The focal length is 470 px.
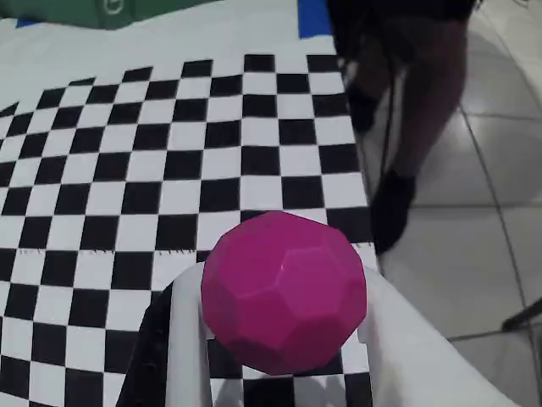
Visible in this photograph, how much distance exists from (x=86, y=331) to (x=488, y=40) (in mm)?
1439

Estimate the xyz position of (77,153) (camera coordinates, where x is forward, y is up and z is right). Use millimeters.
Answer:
(231, 26, -127)

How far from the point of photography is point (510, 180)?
100.1 cm

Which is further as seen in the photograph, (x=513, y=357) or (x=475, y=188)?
(x=475, y=188)

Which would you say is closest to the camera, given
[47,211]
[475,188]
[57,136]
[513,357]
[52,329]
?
[52,329]

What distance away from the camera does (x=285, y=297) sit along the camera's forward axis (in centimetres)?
8.7

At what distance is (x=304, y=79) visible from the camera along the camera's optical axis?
274 millimetres

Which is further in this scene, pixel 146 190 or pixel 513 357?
pixel 513 357

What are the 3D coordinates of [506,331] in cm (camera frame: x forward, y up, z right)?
(81.9, -26.4, 40.8)

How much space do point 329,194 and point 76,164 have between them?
13.8cm

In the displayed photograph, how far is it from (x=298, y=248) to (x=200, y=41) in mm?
243

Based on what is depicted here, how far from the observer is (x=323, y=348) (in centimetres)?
9.2

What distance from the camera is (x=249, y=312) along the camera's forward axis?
3.47 inches

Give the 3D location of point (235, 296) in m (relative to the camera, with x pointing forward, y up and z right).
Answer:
(0.090, -0.019, -0.014)

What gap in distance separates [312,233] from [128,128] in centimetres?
18.3

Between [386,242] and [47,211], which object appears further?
[386,242]

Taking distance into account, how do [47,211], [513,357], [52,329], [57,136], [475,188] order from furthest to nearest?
[475,188] → [513,357] → [57,136] → [47,211] → [52,329]

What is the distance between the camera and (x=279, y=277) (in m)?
0.089

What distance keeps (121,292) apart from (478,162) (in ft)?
3.327

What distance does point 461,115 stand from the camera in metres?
1.141

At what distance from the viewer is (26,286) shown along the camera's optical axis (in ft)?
0.600

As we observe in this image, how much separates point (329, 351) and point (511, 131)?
1.159m

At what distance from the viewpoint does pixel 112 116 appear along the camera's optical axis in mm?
249
